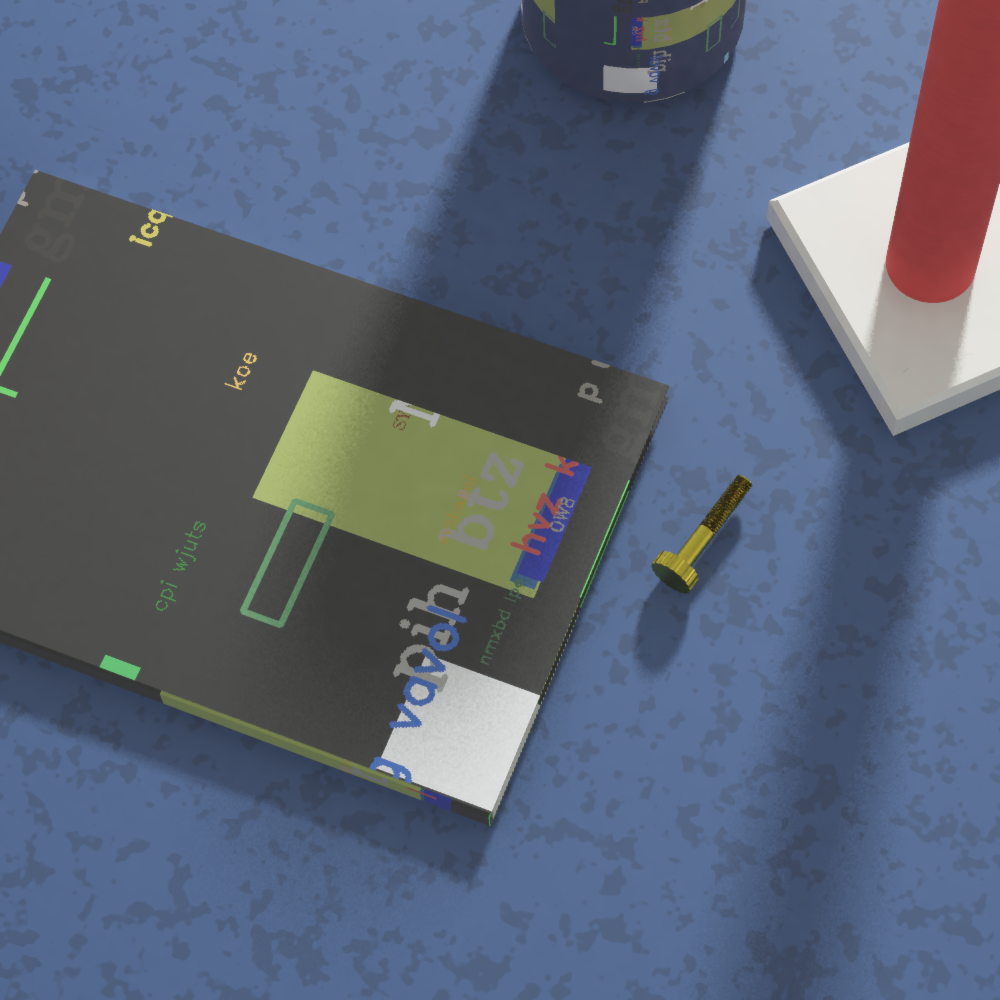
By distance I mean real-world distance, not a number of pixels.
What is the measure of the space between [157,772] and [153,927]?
47mm

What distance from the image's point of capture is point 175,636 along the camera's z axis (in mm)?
820

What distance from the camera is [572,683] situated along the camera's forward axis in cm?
82.0

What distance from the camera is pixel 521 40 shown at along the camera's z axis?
3.005 ft

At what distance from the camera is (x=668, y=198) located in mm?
889

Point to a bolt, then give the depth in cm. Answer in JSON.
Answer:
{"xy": [683, 561], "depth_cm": 82.1}

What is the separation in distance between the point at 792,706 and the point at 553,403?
120mm

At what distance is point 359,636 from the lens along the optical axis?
2.686ft

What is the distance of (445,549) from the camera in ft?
2.72

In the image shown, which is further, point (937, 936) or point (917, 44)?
point (917, 44)

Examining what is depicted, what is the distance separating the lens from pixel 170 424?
0.85m

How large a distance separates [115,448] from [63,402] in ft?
0.08

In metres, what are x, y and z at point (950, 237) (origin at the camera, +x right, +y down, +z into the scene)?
(0.134, -0.078, 0.817)

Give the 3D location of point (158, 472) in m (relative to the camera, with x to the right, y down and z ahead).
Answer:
(-0.105, -0.008, 0.843)

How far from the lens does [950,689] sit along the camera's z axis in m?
0.82

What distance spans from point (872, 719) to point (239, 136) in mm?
284

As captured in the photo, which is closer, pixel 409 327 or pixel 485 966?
pixel 485 966

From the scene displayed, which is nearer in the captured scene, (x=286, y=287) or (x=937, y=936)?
(x=937, y=936)
